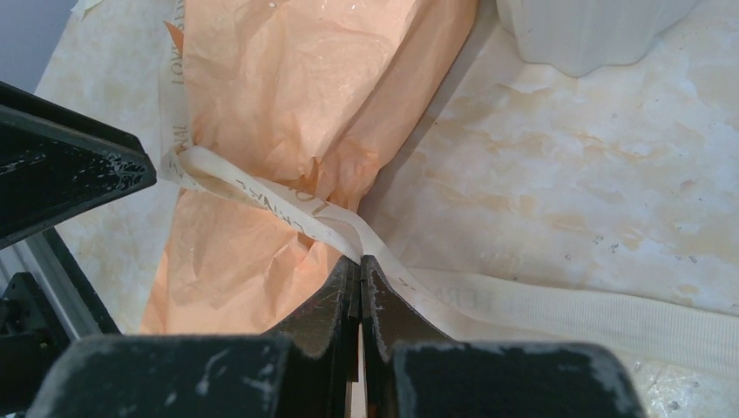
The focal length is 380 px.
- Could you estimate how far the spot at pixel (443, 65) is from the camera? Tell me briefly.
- Around 193 millimeters.
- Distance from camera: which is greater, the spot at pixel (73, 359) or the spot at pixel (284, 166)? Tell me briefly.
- The spot at pixel (284, 166), it's more distant.
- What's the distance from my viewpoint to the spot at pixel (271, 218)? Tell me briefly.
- Maybe 182 millimeters.
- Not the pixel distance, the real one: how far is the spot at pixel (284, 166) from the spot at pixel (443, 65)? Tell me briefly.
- It's about 96 millimeters.
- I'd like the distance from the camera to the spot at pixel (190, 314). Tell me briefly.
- Roughly 191 millimeters from the viewpoint.
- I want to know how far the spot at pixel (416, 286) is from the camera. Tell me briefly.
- Around 197 millimeters.
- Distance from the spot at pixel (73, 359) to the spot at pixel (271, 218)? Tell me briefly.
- I'd say 151 millimeters.
